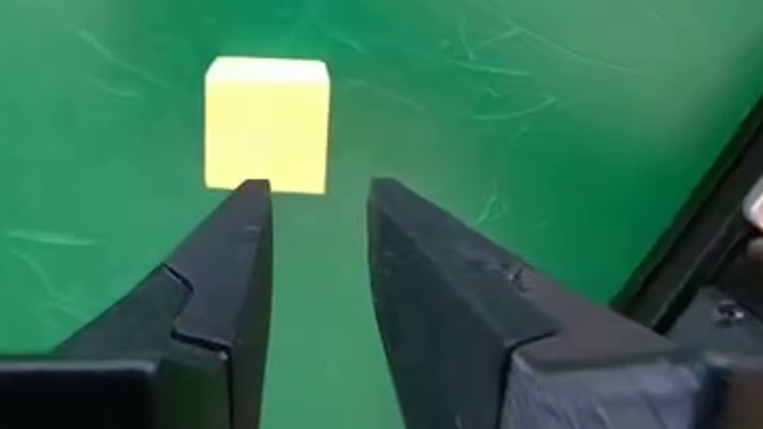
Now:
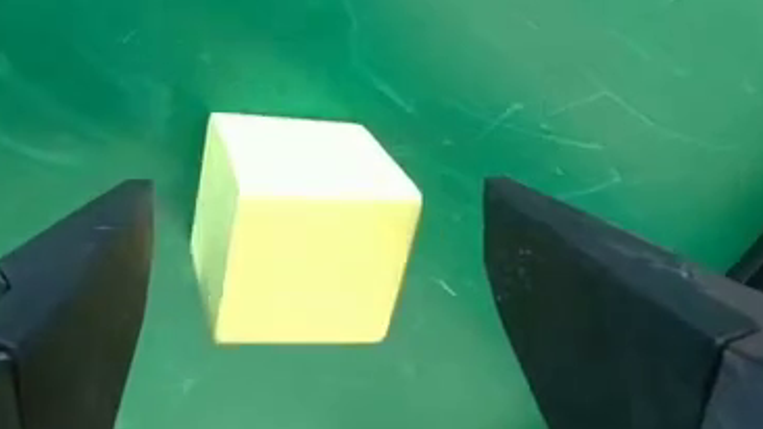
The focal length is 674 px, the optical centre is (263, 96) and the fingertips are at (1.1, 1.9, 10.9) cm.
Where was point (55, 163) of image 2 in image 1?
[127, 96]
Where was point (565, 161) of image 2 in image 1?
[499, 86]
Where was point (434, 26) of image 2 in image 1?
out of view
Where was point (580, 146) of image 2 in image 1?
[509, 73]
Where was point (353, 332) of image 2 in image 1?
[302, 185]
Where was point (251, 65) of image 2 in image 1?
[241, 24]
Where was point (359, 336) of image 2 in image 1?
[307, 188]
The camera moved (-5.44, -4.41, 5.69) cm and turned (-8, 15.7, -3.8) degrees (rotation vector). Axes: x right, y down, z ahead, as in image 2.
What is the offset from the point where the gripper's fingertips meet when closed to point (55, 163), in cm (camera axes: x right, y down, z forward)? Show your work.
In image 1: (127, 96)
Lens distortion: small
Without the rotation = (127, 96) rotated by (8, -15.7, 3.8) degrees = (-81, -21)
Shift in y = -21 - 163 = -184 px
Pixels from centre = -21 - 96 = -117 px
Depth = (focal length · move down - pixels from centre · move ahead) / shift = (674 · (-4.41) - (-117) · 5.69) / (-184) = (-2972.34 - (-665.73)) / (-184) = -2306.61 / (-184) = 12.5 cm
Right of the camera = (x - centre x) · depth / focal length = (55 - 263) · 12.5 / 674 = -3.9 cm
Down from the camera = (y - centre y) · depth / focal length = (163 - 96) · 12.5 / 674 = 1.2 cm
From the fingertips = (right, down, depth) - fingertips = (-3.9, 1.2, 12.5) - (1.1, 1.9, 10.9) = (-5.0, -0.7, 1.6) cm
If I closed now, would that point be between the fingertips? no
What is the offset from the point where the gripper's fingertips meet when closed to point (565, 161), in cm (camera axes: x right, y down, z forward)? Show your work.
In image 1: (499, 86)
Lens distortion: small
Without the rotation = (499, 86) rotated by (8, -15.7, 3.8) degrees = (310, 3)
Shift in x = 310 - 565 = -255 px
Pixels from centre = 310 - 263 = 47 px
Depth = (focal length · move right - pixels from centre · move ahead) / shift = (674 · (-5.44) - 47 · 5.69) / (-255) = (-3666.56 - 267.43) / (-255) = -3933.99 / (-255) = 15.4 cm
Right of the camera = (x - centre x) · depth / focal length = (565 - 263) · 15.4 / 674 = 6.9 cm
Down from the camera = (y - centre y) · depth / focal length = (161 - 96) · 15.4 / 674 = 1.5 cm
From the fingertips = (right, down, depth) - fingertips = (6.9, 1.5, 15.4) - (1.1, 1.9, 10.9) = (5.8, -0.4, 4.5) cm
If I closed now, would that point be between the fingertips? no
